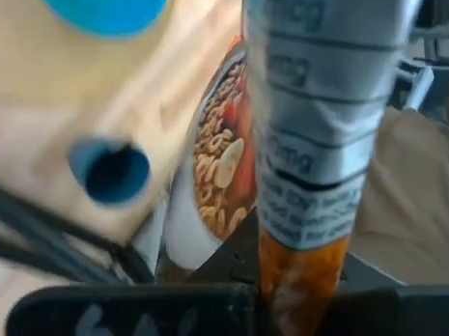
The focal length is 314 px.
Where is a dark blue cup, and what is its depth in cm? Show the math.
Location: (110, 172)
Opposite edges: (108, 139), (108, 207)
Size in the image = 207 - 139 = 68 px
Real size ≈ 7.9 cm
Distance from the camera = focal length * real size / size in the image = 314 * 7.9 / 68 = 36.5 cm
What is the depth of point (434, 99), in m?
1.542
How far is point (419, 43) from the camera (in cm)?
252.3
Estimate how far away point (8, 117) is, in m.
0.351
